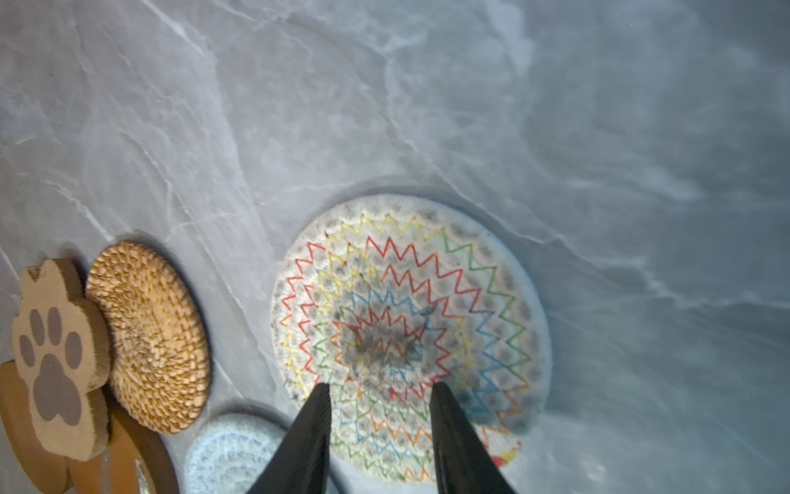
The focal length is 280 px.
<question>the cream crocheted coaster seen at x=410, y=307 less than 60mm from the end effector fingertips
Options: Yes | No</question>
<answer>Yes</answer>
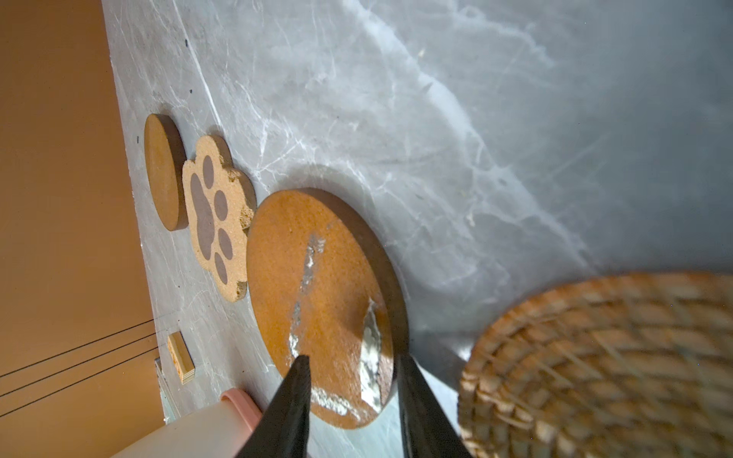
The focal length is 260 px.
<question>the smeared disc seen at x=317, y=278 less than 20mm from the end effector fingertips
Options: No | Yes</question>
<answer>No</answer>
